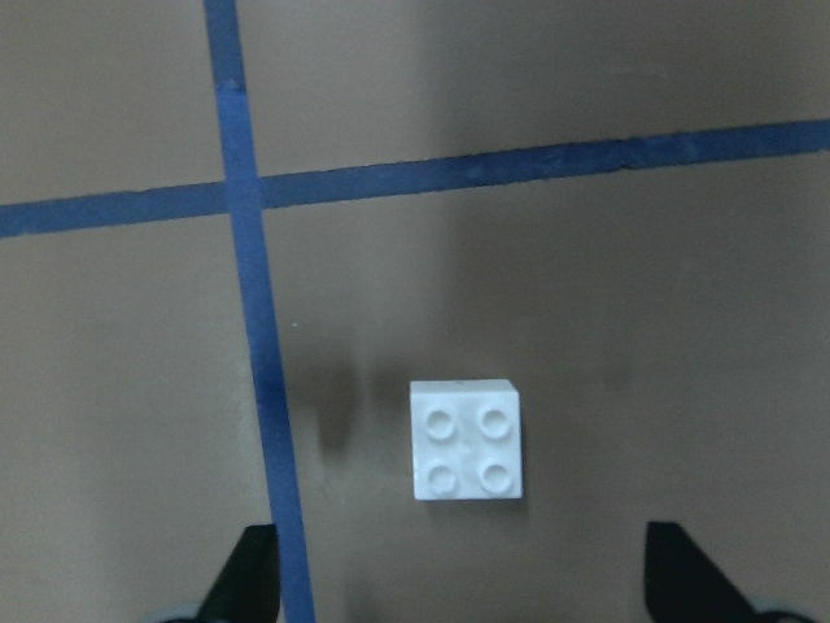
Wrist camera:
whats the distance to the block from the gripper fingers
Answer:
3.1 centimeters
